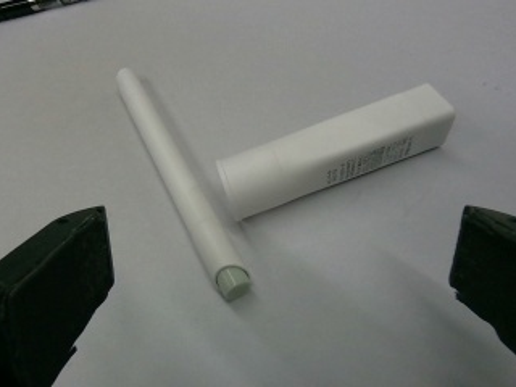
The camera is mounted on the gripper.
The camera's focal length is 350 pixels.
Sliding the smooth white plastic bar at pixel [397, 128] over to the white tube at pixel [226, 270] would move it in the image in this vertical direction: down.
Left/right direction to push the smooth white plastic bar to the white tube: left.
